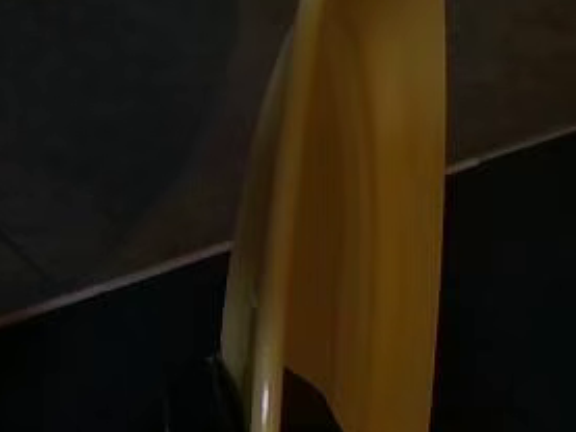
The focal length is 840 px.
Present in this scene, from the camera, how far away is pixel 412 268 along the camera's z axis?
0.762ft

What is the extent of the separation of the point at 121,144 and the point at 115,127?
2.2 centimetres

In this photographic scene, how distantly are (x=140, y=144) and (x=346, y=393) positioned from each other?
0.886 feet

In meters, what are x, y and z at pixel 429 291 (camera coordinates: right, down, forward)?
(0.039, 0.022, 0.243)

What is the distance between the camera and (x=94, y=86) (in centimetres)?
37.0

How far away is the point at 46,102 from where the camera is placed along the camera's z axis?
36.7 cm

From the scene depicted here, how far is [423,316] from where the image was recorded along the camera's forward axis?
241 mm

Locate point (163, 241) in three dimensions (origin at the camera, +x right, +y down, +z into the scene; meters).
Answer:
(-0.096, 0.020, 0.632)

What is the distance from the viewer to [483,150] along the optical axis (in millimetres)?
733

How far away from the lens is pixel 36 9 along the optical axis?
0.989 ft

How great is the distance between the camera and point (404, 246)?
22.9 centimetres

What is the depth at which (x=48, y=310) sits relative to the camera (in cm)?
72.6

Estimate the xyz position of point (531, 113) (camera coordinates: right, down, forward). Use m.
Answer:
(0.181, -0.077, 0.674)

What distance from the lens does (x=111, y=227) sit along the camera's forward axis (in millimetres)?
558
